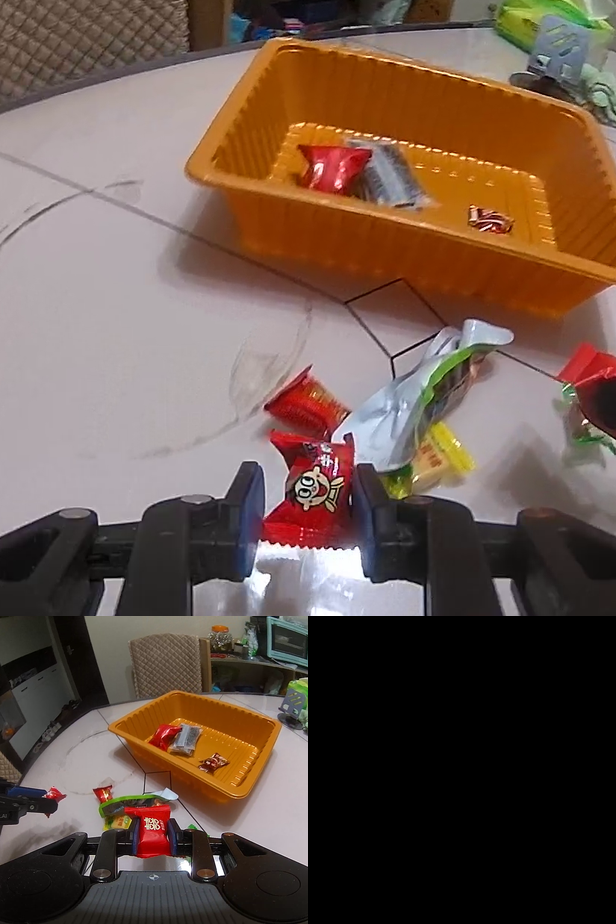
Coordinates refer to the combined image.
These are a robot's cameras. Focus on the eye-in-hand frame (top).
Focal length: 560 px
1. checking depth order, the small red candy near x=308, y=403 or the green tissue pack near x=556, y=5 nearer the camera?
the small red candy
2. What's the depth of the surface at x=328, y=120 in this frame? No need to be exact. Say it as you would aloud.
eighteen inches
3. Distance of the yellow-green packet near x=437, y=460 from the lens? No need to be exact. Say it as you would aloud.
ten inches
